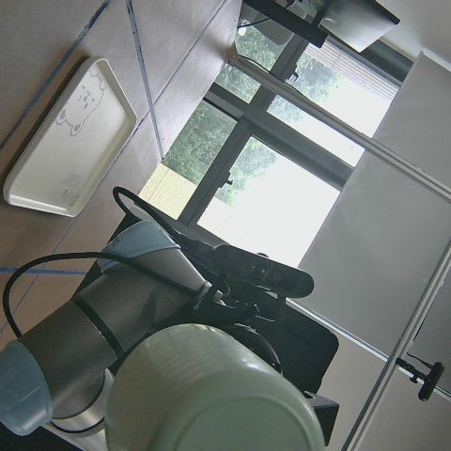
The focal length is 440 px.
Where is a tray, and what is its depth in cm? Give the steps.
Pixel: (90, 122)
Endpoints: (34, 209), (117, 80)
Size in pixels = sqrt((117 - 34)^2 + (209 - 80)^2) = 153 px
Real size ≈ 22.7 cm
Distance = focal length * real size / size in pixels = 440 * 22.7 / 153 = 65.3 cm
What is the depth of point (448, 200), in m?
1.394
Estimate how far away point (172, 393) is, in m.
0.239
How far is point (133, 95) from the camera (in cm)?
78.4
